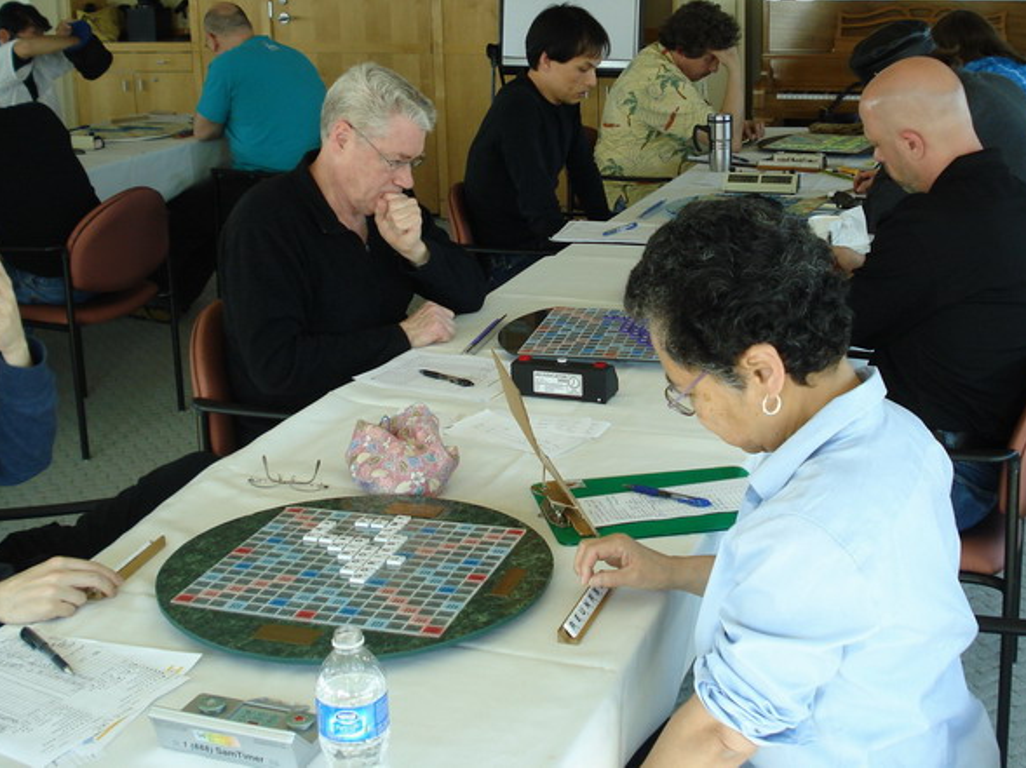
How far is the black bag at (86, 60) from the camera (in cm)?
590.2
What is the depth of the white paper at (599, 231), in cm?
345.9
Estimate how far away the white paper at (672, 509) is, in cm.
167.2
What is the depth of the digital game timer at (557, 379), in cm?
209.2
